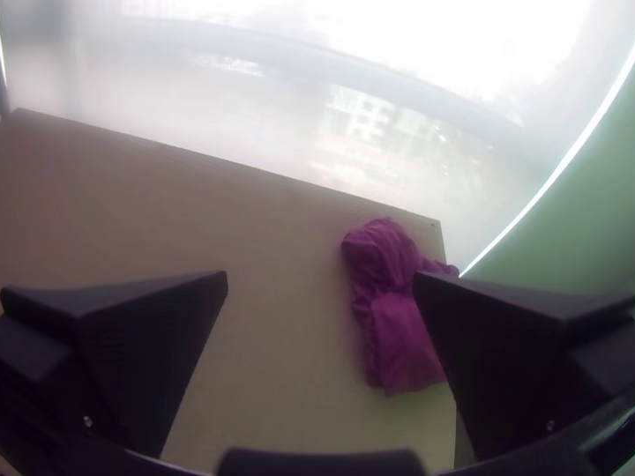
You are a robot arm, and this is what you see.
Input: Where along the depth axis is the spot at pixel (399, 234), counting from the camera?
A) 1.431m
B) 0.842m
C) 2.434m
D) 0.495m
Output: D
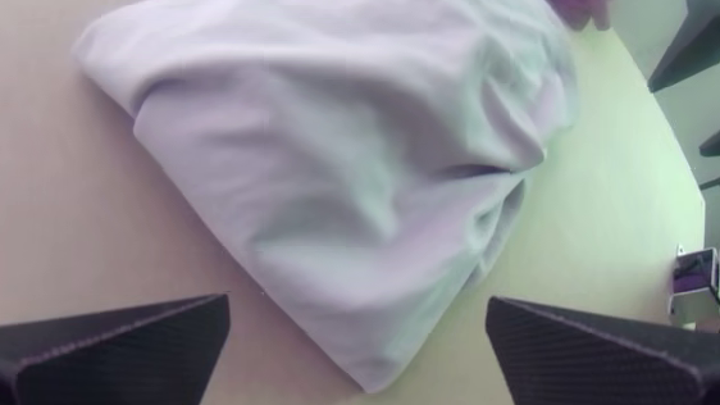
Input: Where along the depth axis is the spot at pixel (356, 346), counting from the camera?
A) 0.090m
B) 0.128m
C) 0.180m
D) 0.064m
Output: C
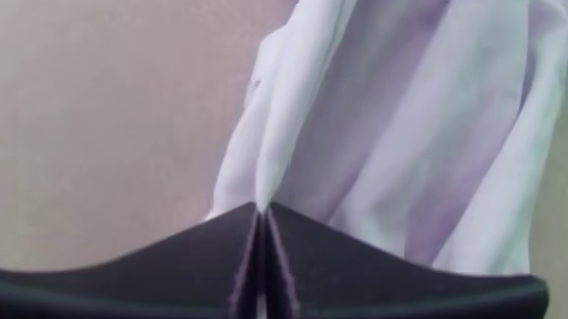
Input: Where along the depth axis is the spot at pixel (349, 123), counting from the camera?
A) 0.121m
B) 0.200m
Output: A
